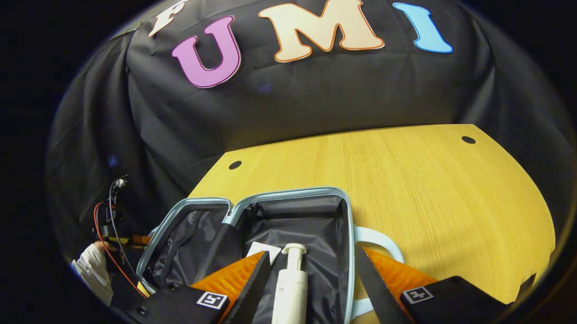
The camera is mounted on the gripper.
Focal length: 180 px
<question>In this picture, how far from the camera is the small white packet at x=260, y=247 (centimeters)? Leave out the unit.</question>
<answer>30.2</answer>
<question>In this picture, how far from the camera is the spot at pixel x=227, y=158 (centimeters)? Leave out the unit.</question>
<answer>71.2</answer>
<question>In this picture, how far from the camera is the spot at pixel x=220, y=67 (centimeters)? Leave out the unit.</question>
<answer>49.5</answer>
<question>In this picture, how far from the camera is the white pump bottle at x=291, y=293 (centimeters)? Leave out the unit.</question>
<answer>18.2</answer>
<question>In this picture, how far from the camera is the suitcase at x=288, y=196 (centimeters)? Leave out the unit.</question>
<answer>33.2</answer>
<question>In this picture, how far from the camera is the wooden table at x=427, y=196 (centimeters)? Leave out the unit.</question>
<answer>28.7</answer>
